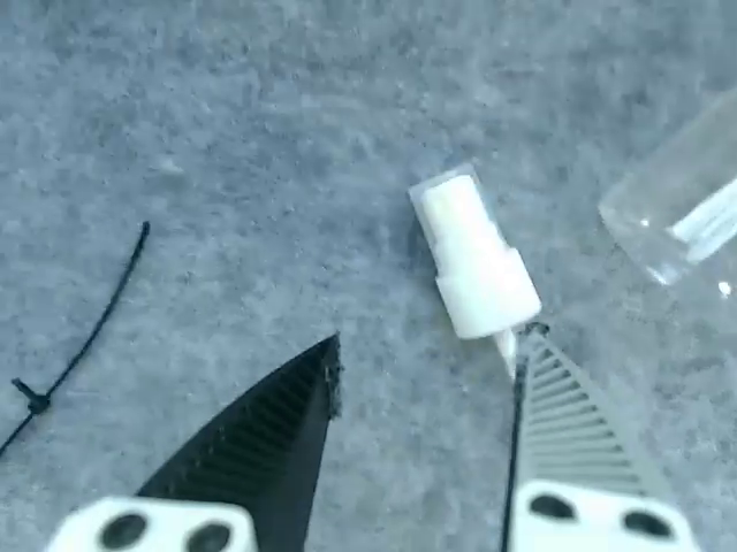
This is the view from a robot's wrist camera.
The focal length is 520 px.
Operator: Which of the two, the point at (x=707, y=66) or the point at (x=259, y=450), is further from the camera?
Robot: The point at (x=707, y=66).
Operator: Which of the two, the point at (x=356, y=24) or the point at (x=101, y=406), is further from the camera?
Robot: The point at (x=101, y=406).
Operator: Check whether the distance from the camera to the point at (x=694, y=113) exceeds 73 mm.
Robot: Yes.
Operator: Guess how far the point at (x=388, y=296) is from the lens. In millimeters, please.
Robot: 148 mm.
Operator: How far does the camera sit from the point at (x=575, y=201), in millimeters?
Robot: 136 mm.
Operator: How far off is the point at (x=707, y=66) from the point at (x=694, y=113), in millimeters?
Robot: 11 mm.
